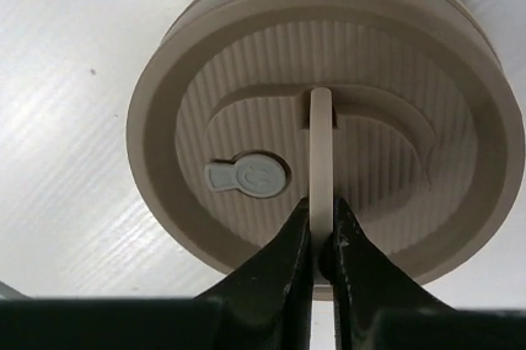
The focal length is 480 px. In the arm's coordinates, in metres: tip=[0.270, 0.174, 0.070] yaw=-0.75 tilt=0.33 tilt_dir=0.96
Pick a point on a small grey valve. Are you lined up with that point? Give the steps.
Small grey valve: pixel (250, 175)
Where the gripper would land: (330, 113)
Offset right in the image ≈ -0.021 m
Offset up in the image ≈ 0.012 m, ignoring height (the point only appears below the landing spot because of the viewpoint)
Image right, in the arm's axes = (cos(yaw), sin(yaw)) = (cos(-0.75), sin(-0.75)) = (0.732, -0.682)
Image up, in the arm's axes = (-sin(yaw), cos(yaw)) = (0.682, 0.732)
Move = offset right × image right + offset up × image up = -0.021 × (0.732, -0.682) + 0.012 × (0.682, 0.732) = (-0.007, 0.023) m
Goal = tip + move = (0.270, 0.174) + (-0.007, 0.023) = (0.263, 0.197) m
Length of the move = √((-0.007)² + 0.023²) = 0.024 m
Lined up (within 0.02 m)? 0.024 ≥ 0.02, so no
